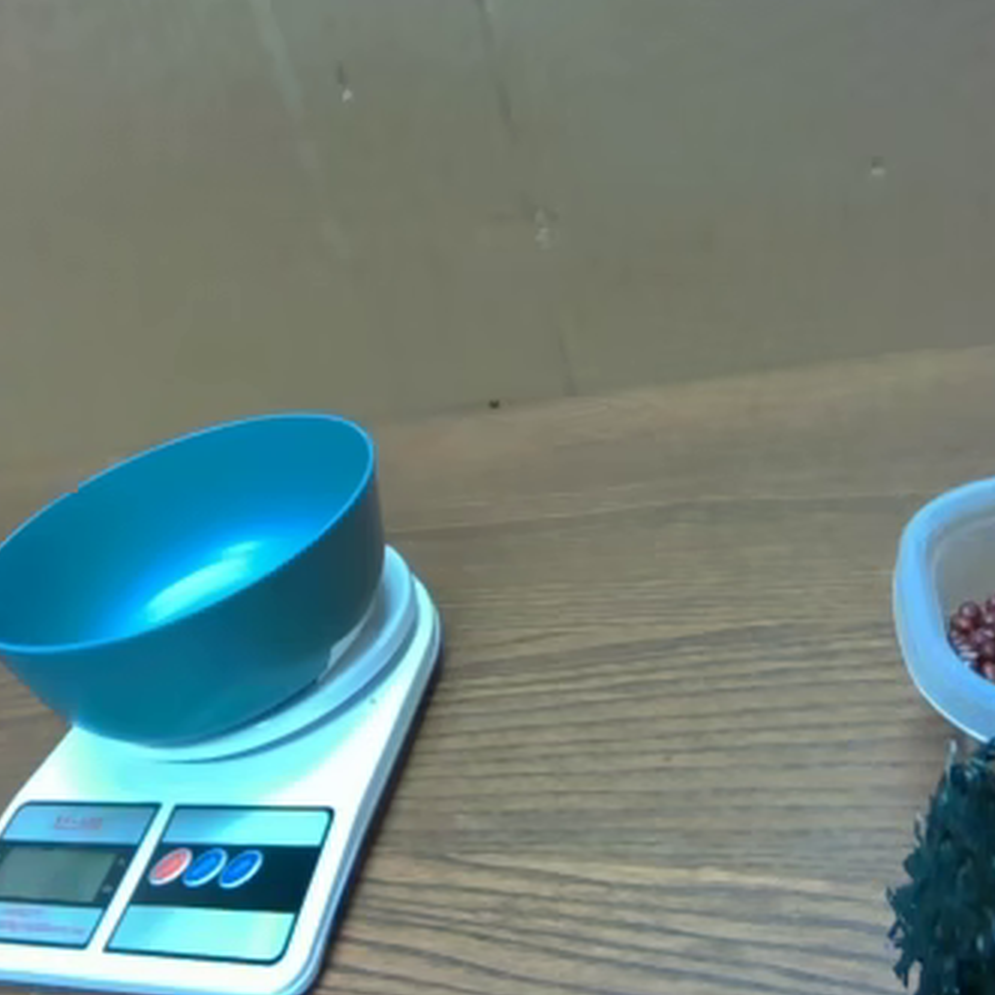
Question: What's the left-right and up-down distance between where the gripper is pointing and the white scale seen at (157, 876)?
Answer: Left by 10.3 cm, down by 19.9 cm.

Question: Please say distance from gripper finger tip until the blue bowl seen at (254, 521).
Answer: About 38.3 cm.

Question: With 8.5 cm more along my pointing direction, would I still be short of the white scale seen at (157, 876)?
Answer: Yep.

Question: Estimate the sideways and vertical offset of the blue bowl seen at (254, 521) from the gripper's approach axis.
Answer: Left by 9.8 cm, down by 15.2 cm.

